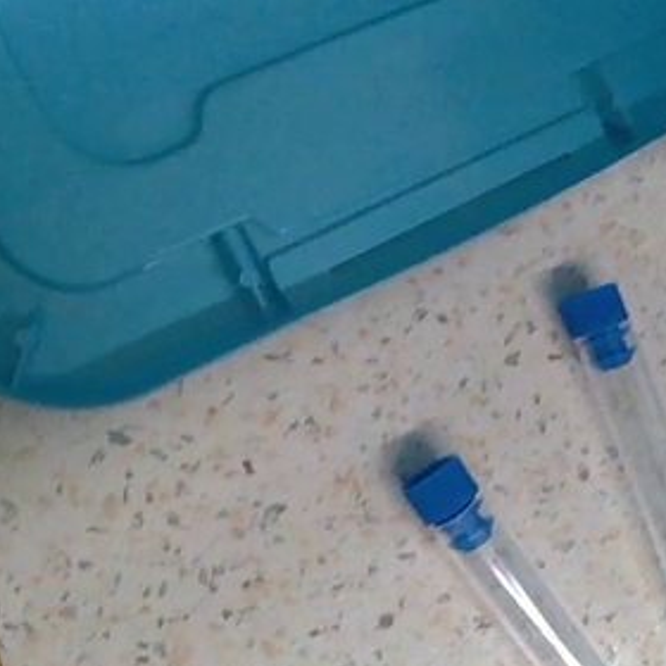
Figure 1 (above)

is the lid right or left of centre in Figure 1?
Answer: left
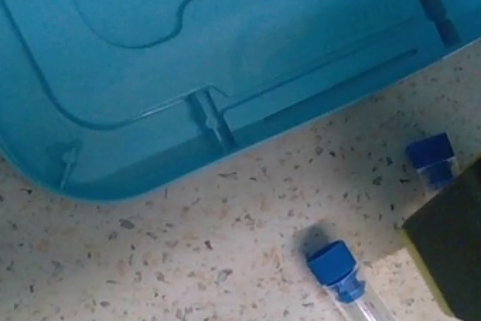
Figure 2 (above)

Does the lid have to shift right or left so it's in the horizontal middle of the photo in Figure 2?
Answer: right
